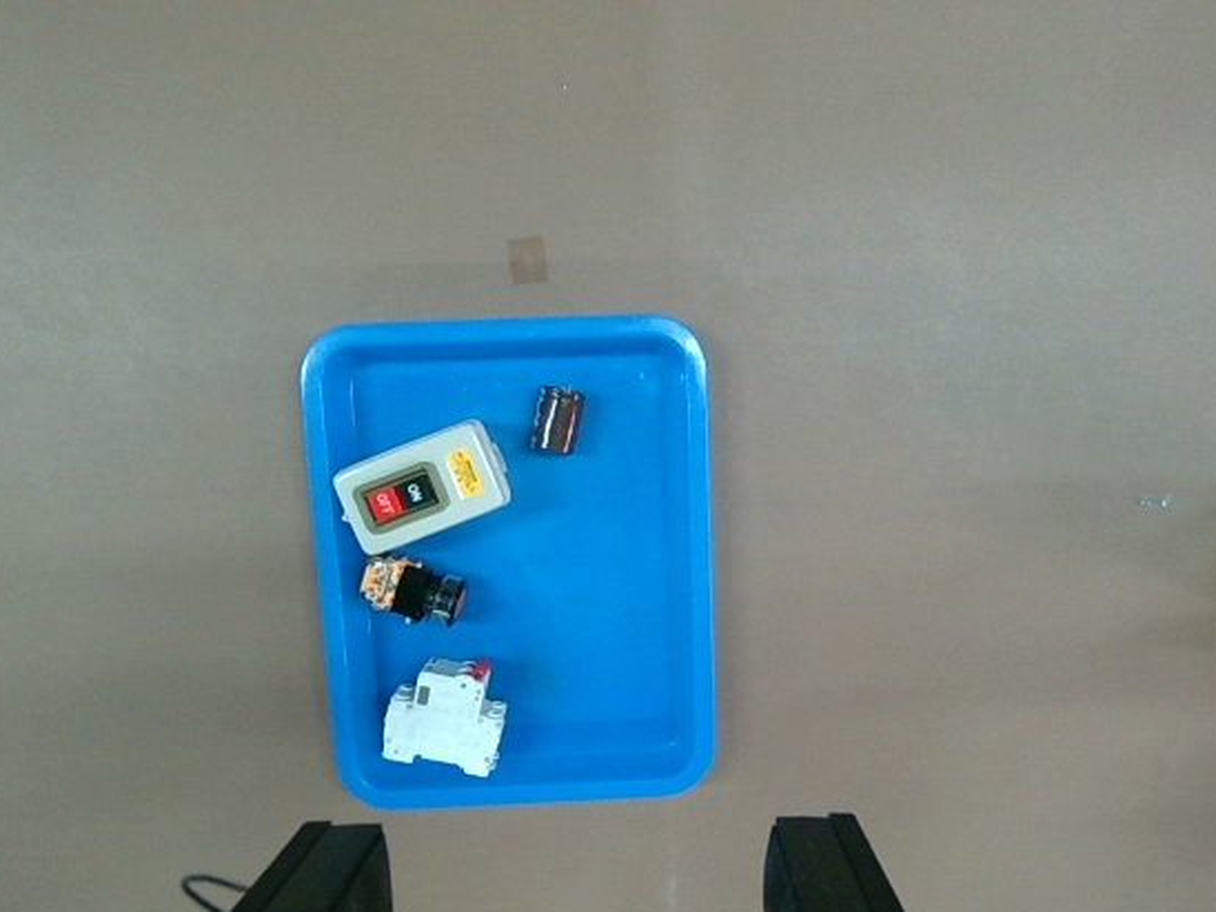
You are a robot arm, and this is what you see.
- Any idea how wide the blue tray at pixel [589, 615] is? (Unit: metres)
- approximately 0.262m
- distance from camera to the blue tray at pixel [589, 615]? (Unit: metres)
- approximately 0.617m
